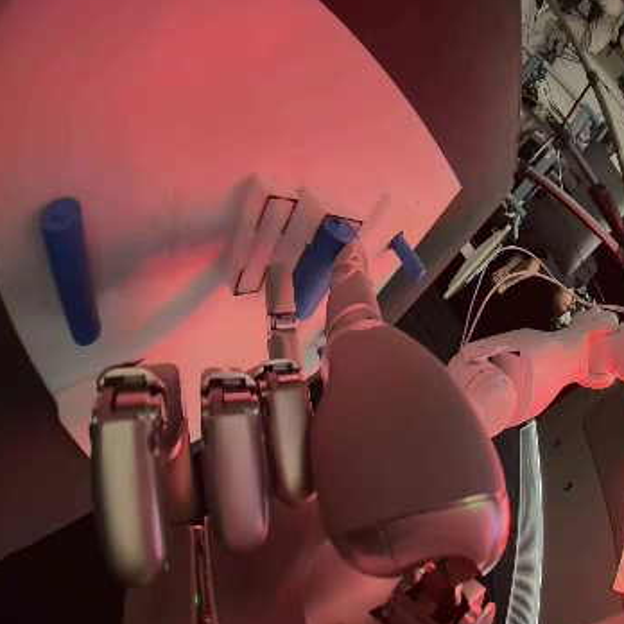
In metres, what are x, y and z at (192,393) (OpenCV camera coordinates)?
(-0.110, 0.058, 0.201)

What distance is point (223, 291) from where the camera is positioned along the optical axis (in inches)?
5.74

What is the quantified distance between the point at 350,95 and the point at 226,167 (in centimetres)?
6.5

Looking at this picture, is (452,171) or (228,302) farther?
(452,171)

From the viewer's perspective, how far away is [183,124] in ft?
0.231

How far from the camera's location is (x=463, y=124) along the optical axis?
17.0cm

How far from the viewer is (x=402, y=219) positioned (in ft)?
0.742

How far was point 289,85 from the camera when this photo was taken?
83mm

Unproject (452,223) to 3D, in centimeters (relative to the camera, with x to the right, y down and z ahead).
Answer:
(23.4, -12.5, 35.7)

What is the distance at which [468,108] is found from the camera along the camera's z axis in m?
0.156

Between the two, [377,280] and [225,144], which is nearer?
[225,144]

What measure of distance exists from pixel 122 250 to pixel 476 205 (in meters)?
0.501

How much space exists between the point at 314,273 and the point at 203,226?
64 millimetres

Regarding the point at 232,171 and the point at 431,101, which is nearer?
the point at 232,171

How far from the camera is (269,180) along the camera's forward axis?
4.28 inches

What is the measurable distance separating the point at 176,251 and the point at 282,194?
0.054 m

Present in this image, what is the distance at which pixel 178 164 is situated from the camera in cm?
7.9

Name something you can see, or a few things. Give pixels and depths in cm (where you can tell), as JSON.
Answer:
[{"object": "long blue peg", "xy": [69, 266]}, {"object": "board", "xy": [173, 113], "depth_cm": 6.5}, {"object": "blue bar", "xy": [321, 260], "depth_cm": 13.4}]
